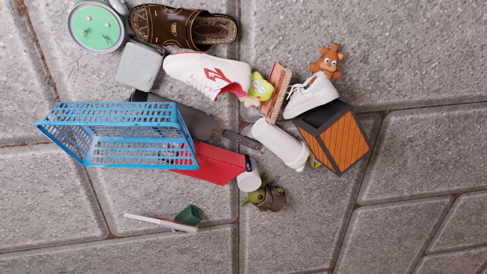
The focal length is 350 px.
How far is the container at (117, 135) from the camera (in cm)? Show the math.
Edges: (36, 127), (187, 129)
Physical size parallel to the image plane ≈ 40.6 cm
Size in the image = sqrt((187 - 36)^2 + (129 - 127)^2) = 151 px
Depth = focal length * physical size / size in the image = 350 * 40.6 / 151 = 94.1 cm
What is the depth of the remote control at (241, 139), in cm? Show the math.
Edges: (222, 132), (260, 147)
Physical size parallel to the image plane ≈ 13.3 cm
Size in the image = sqrt((260 - 222)^2 + (147 - 132)^2) = 41 px
Depth = focal length * physical size / size in the image = 350 * 13.3 / 41 = 113.5 cm
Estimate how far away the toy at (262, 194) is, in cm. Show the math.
Edges: (242, 202), (286, 202)
Physical size parallel to the image plane ≈ 16.6 cm
Size in the image = 286 - 242 = 44 px
Depth = focal length * physical size / size in the image = 350 * 16.6 / 44 = 132.0 cm
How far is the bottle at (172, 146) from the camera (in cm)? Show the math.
Edges: (157, 155), (180, 133)
Physical size parallel to the image plane ≈ 9.7 cm
Size in the image = sqrt((180 - 157)^2 + (155 - 133)^2) = 32 px
Depth = focal length * physical size / size in the image = 350 * 9.7 / 32 = 106.1 cm
